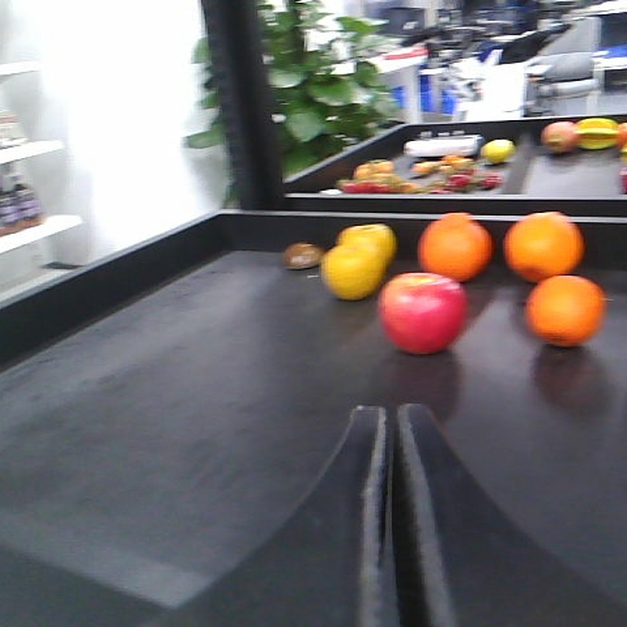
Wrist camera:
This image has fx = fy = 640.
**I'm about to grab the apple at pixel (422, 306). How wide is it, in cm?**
I'd estimate 9.4 cm.

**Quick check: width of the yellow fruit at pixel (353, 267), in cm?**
I'd say 8.5 cm.

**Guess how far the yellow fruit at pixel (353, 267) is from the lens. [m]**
Around 0.864 m.

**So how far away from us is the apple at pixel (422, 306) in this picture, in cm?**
Roughly 68.1 cm.

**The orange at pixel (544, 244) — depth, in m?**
The depth is 0.825 m.

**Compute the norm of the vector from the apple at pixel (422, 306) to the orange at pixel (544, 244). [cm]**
23.1 cm or so.

